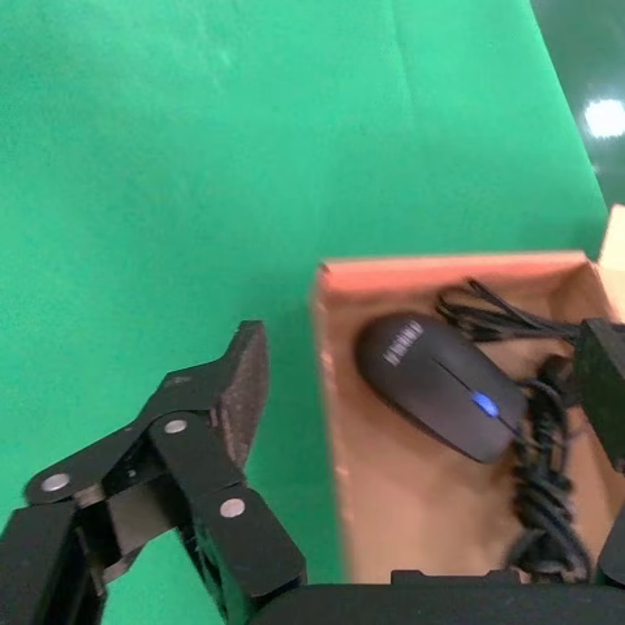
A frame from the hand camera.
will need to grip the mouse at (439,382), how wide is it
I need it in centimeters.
Something like 5.7 centimeters.
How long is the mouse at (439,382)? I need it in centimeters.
Best guess, 10.7 centimeters.
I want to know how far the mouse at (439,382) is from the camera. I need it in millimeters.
It's roughly 321 millimeters from the lens.
